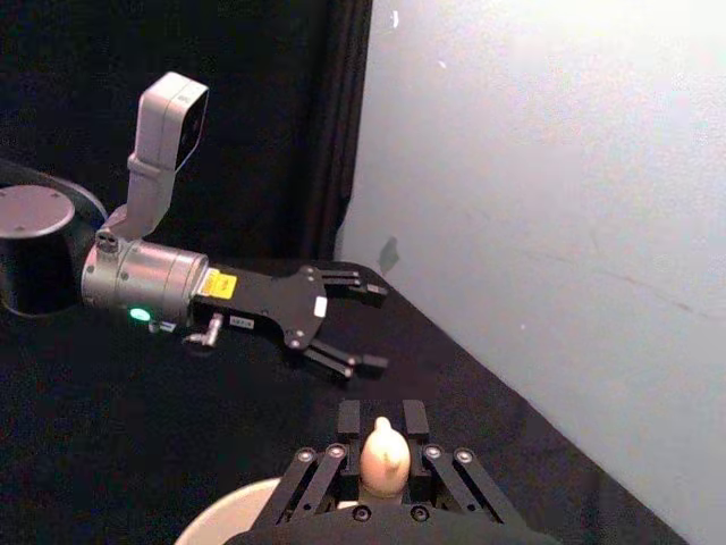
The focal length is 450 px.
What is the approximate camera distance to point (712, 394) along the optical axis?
35.3 cm

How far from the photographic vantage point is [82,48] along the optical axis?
72.5cm

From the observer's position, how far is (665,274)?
38.6 centimetres

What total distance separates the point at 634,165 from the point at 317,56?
669mm

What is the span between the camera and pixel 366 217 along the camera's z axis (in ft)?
2.938

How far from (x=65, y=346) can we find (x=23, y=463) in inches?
6.37

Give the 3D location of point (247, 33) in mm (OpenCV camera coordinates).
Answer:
(-208, -441, 816)

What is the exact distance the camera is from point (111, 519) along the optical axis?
0.292 metres

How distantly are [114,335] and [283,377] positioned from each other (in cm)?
19.5

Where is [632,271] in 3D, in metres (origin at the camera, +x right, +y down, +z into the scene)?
(0.252, -0.001, 0.412)

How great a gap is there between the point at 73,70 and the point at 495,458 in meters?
0.847

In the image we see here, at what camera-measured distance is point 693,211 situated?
0.366 metres

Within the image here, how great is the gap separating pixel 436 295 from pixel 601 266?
28.0 centimetres

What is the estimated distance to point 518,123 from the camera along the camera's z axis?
53.7cm

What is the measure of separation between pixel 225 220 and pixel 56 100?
34.5 cm

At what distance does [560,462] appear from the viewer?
0.422 metres

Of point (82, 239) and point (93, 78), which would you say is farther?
point (93, 78)

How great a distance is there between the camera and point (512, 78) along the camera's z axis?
1.792 feet

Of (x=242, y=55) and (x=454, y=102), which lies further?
(x=242, y=55)

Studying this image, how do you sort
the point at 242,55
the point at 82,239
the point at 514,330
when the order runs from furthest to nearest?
the point at 242,55 → the point at 514,330 → the point at 82,239

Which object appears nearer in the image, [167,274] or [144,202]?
[144,202]

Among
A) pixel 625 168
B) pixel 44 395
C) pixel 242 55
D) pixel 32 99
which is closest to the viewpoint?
pixel 44 395

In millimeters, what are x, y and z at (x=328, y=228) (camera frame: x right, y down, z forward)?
(-71, -97, 985)
